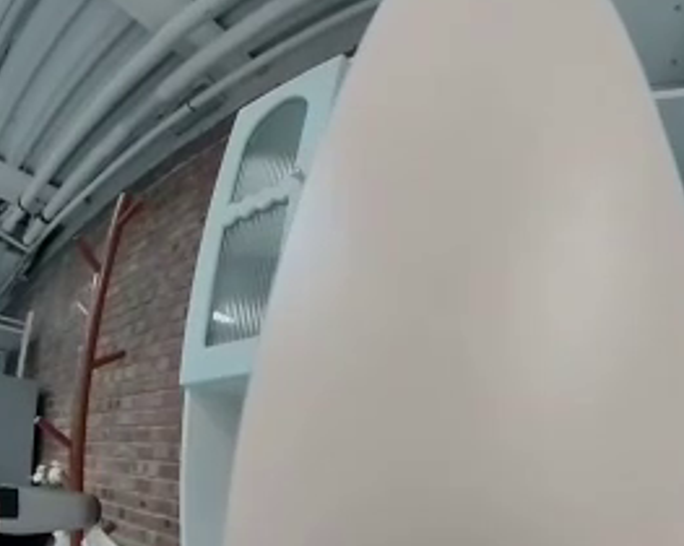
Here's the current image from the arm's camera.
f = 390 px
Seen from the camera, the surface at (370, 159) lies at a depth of 8.2 cm.
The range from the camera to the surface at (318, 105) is 78.2 cm.
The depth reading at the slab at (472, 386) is 5.0 cm.
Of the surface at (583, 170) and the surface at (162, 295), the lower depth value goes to the surface at (583, 170).
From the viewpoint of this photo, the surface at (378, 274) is 6.6 cm away.
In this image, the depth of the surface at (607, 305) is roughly 4.9 cm.
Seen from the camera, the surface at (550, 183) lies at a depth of 6.3 cm.
